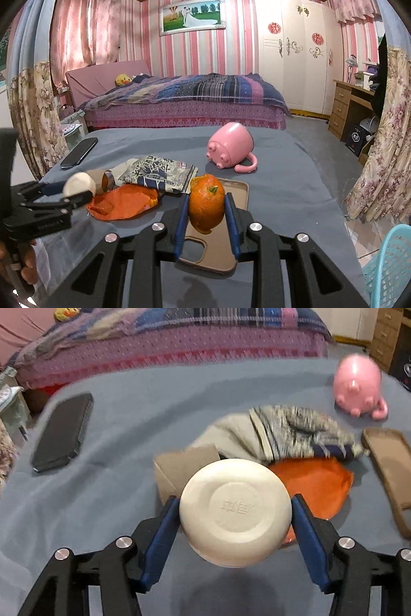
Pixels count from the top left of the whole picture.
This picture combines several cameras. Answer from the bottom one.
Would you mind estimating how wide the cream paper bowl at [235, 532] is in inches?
2.2 inches

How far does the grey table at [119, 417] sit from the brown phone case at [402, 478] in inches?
14.5 inches

